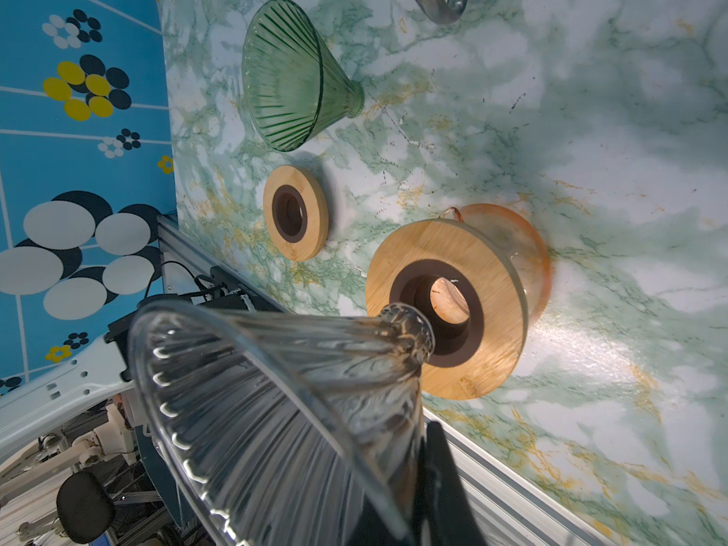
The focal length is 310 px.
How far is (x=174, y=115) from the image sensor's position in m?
0.538

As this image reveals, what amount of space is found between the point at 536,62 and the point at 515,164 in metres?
0.063

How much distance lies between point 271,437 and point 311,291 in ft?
0.897

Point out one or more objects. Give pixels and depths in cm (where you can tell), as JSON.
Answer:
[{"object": "ribbed grey glass dripper", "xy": [282, 401]}, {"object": "loose wooden ring", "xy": [295, 217]}, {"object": "wooden collar", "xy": [447, 255], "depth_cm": 15.6}]

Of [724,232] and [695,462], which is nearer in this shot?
[724,232]

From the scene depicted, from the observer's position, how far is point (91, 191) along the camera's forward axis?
59.5 cm

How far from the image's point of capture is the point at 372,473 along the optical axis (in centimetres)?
7.0

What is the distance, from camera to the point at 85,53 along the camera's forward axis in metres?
0.525

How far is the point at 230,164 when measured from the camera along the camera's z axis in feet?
1.526

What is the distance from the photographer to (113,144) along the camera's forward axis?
23.14 inches

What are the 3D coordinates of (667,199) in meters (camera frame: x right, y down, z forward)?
(0.183, -0.042, 0.156)

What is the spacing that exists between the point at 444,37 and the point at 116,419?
1.451m

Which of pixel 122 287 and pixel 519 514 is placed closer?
pixel 519 514

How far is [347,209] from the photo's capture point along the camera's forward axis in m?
0.333

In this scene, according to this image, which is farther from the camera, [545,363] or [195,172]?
[195,172]

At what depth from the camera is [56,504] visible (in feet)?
5.064

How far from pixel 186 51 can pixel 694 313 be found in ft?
2.079

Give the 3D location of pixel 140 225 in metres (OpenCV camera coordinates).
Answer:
(-0.419, -0.087, 0.663)
